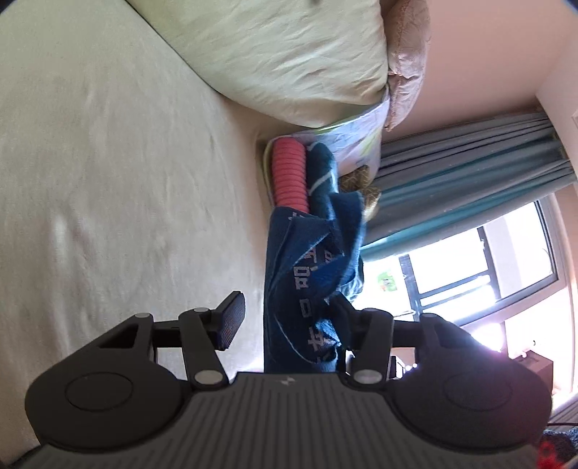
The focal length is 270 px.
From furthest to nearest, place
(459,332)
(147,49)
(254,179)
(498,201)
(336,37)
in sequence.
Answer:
(498,201) → (254,179) → (336,37) → (147,49) → (459,332)

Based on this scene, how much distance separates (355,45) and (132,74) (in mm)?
466

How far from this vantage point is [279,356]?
121mm

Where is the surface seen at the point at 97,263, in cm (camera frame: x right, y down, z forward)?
(-15.4, 2.1, 17.3)

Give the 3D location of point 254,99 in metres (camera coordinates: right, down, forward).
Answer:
(-0.085, -0.324, 0.570)

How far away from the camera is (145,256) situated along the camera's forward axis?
9.03 inches

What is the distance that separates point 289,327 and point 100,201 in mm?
189

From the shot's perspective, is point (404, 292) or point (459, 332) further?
point (404, 292)

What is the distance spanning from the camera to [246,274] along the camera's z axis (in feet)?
1.423

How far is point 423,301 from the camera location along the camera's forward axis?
2.283 meters

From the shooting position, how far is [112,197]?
0.203 meters

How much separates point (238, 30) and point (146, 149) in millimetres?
297

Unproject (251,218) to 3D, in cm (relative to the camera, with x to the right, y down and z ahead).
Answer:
(-7.8, -3.7, 52.3)

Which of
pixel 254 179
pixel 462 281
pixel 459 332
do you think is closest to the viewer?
pixel 459 332

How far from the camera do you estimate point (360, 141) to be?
81.6 cm

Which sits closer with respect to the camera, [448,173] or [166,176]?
[166,176]

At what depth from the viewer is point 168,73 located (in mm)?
328

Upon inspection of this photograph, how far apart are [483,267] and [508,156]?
4.270ft

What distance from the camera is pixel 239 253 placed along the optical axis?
42.7 cm

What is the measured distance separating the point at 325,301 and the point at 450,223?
1343 mm

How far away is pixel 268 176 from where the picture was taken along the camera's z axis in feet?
2.302

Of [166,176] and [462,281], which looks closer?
[166,176]

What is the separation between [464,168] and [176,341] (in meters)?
1.538
